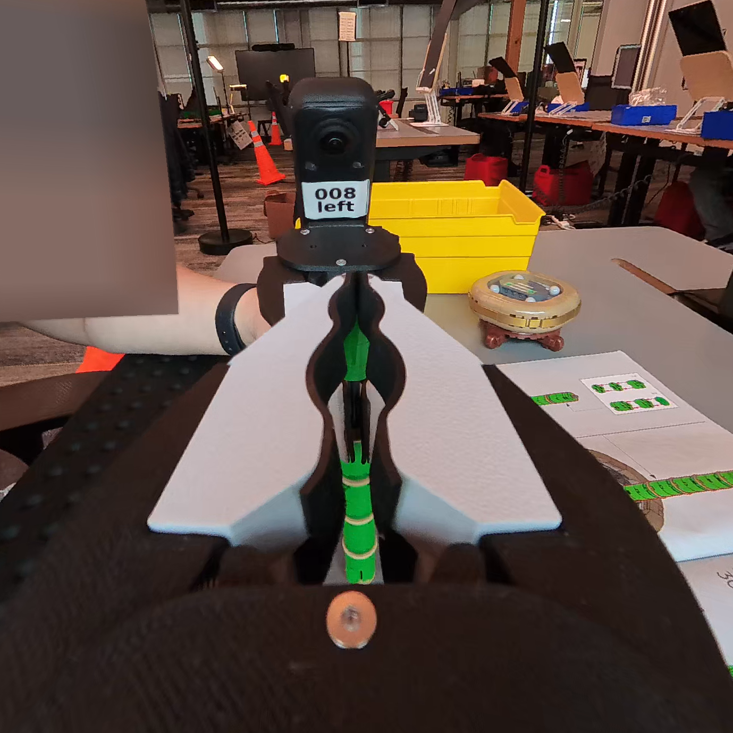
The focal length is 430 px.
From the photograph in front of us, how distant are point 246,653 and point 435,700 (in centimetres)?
2.1

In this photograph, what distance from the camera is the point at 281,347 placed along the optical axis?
0.102 m

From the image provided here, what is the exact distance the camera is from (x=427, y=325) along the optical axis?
110mm

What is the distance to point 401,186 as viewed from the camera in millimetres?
643

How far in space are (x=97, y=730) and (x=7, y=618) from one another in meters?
0.022

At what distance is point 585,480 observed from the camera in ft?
0.244

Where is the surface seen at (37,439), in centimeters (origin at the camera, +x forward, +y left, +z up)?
(48.7, 37.1, -7.7)

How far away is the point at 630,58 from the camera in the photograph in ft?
10.578

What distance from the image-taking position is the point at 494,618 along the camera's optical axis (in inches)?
2.14

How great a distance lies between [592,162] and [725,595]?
4666 mm

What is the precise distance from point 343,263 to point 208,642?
0.198 meters

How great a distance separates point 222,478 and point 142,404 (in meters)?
0.297

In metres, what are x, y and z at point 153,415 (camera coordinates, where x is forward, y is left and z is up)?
(0.319, 0.158, -0.033)

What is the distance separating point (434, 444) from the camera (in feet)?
0.262

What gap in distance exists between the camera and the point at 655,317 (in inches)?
18.44

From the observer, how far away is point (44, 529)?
241 millimetres

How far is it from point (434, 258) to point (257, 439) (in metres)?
0.457

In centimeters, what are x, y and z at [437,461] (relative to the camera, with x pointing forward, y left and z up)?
(7.7, -1.2, -1.6)
